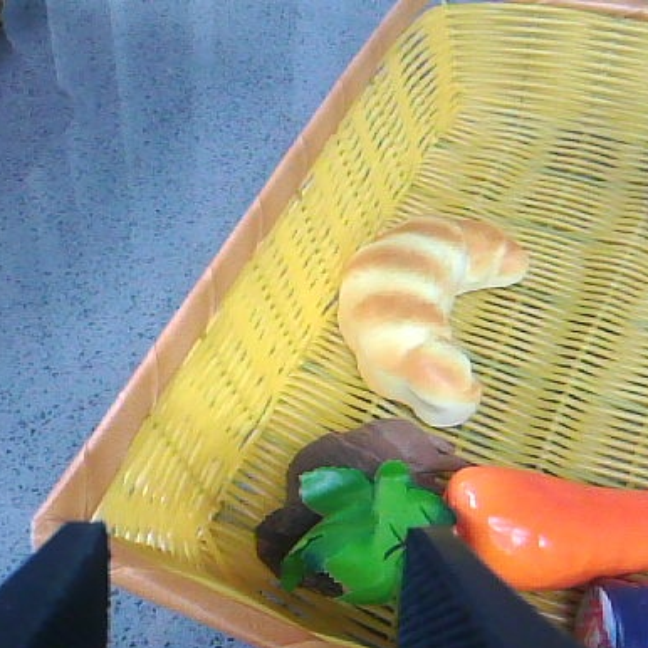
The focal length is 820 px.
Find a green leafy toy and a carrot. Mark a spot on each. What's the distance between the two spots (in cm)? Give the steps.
Green leafy toy: at (368, 516), depth: about 25.2 cm
Carrot: at (548, 533), depth: about 26.4 cm
Offset in the image plane: about 5.9 cm
Depth offset = 26.4 - 25.2 = 1.2 cm
Distance = sqrt(offset in the image plane^2 + depth offset^2) = sqrt(5.9^2 + 1.2^2) = 6.0 cm
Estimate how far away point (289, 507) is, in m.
0.286
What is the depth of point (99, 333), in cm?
38.2
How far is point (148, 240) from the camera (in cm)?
41.8
